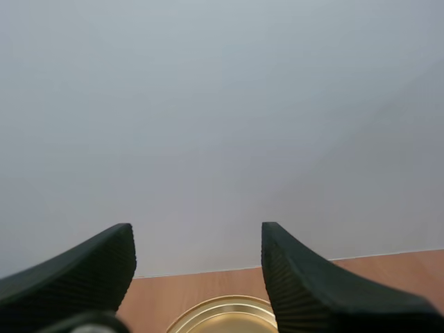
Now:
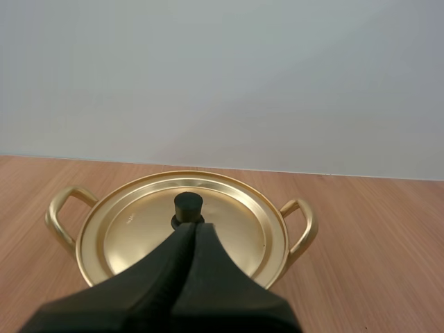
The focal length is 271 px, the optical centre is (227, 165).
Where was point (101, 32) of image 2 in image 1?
[137, 183]
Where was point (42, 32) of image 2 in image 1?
[93, 191]
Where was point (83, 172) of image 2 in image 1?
[133, 294]
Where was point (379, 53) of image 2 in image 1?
[370, 154]
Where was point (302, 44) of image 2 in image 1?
[301, 160]
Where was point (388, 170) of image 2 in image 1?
[412, 245]
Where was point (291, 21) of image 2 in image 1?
[287, 146]
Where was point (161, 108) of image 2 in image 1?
[191, 229]
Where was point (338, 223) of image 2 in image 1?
hidden
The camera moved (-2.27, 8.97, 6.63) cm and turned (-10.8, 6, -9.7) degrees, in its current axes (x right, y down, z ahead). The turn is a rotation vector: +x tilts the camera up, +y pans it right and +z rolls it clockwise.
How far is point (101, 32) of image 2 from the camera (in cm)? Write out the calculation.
Match in image 1: (137, 183)
Lens distortion: small
With the camera's turn undone = (137, 183) rotated by (10.8, -6, 9.7) degrees = (106, 113)
Shift in y = 113 - 32 = 81 px
Pixels from centre = 113 - 165 = -52 px
Depth = (focal length × move down - pixels from centre × move ahead) / shift = (271 × 8.97 - (-52) × 6.63) / 81 = (2430.87 - (-344.76)) / 81 = 2775.63 / 81 = 34.3 cm
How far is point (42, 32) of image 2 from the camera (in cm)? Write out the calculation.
Match in image 1: (93, 191)
Lens distortion: small
With the camera's turn undone = (93, 191) rotated by (10.8, -6, 9.7) degrees = (56, 113)
Shift in y = 113 - 32 = 81 px
Pixels from centre = 113 - 165 = -52 px
Depth = (focal length × move down - pixels from centre × move ahead) / shift = (271 × 8.97 - (-52) × 6.63) / 81 = (2430.87 - (-344.76)) / 81 = 2775.63 / 81 = 34.3 cm
